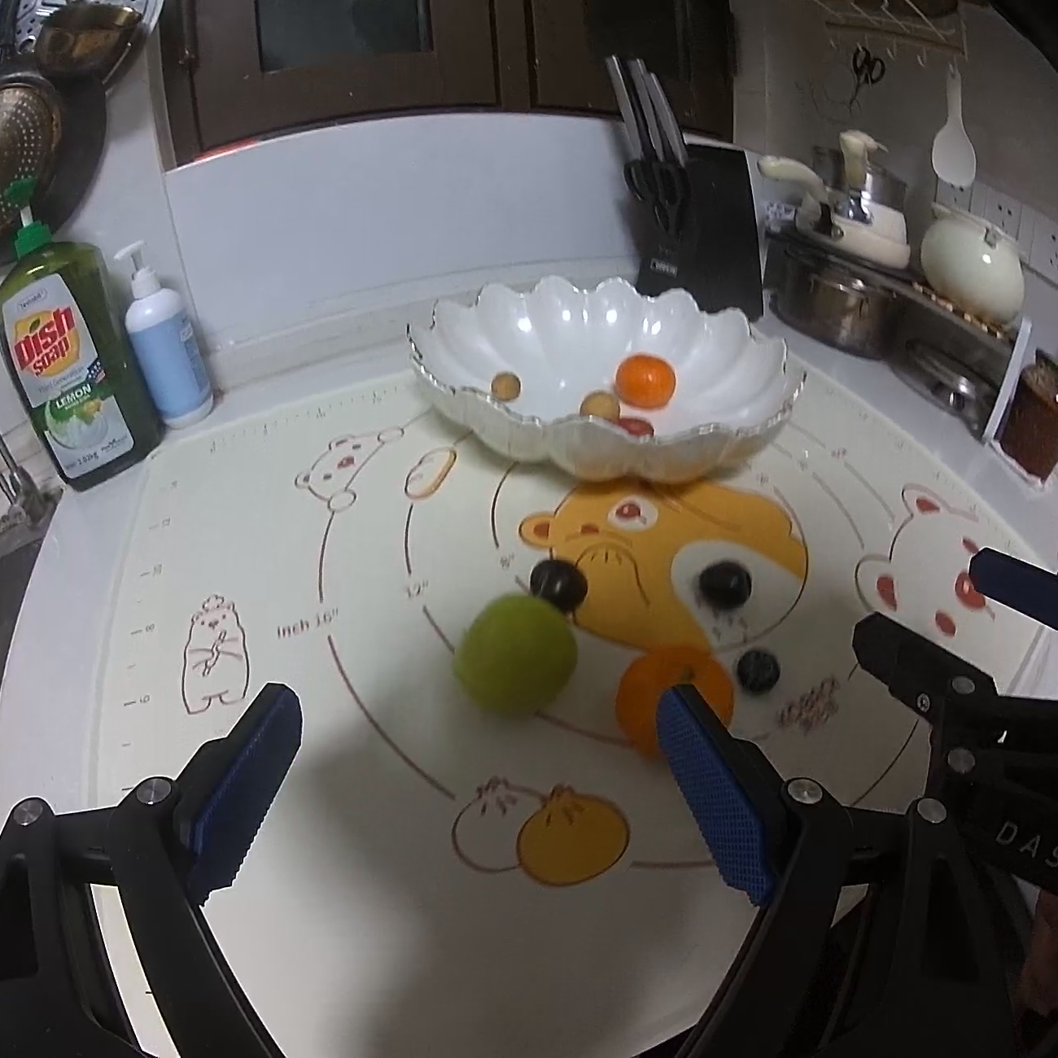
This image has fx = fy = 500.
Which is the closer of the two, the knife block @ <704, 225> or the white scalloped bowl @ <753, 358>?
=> the white scalloped bowl
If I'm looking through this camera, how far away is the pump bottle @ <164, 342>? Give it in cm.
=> about 34.8 cm
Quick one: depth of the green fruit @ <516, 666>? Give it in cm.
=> about 17.6 cm
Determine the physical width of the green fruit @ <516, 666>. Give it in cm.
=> about 4.3 cm
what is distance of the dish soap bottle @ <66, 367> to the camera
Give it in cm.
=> about 28.2 cm
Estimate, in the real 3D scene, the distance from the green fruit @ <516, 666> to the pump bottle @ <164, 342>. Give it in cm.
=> about 40.5 cm
